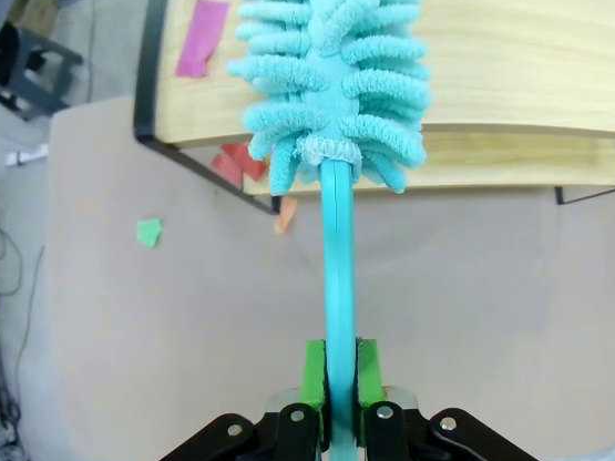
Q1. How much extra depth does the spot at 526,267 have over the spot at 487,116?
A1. Close to 316 millimetres.

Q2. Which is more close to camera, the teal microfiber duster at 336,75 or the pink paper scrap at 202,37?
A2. The teal microfiber duster, it seems.

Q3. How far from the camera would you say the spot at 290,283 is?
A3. Roughly 525 millimetres.

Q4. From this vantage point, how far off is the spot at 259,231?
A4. It's 534 millimetres away.

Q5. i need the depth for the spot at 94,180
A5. I'd say 567 millimetres.

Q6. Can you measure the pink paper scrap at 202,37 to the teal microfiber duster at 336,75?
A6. About 110 millimetres, straight-line.

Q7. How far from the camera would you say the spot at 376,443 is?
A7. I'd say 91 millimetres.

